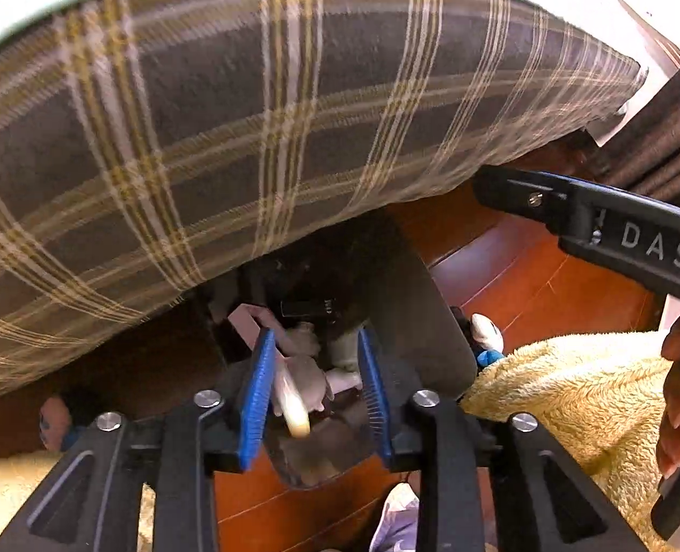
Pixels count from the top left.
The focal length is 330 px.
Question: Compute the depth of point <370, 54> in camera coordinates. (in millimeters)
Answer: The camera is separated from point <370, 54> by 69 mm.

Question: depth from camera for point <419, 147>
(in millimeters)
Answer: The depth of point <419, 147> is 120 mm.

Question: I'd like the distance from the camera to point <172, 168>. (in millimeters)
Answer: The distance from the camera to point <172, 168> comes out to 67 mm.

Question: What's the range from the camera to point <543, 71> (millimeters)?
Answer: Seen from the camera, point <543, 71> lies at a depth of 121 mm.

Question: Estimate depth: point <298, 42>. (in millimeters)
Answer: In camera coordinates, point <298, 42> has a depth of 58 mm.

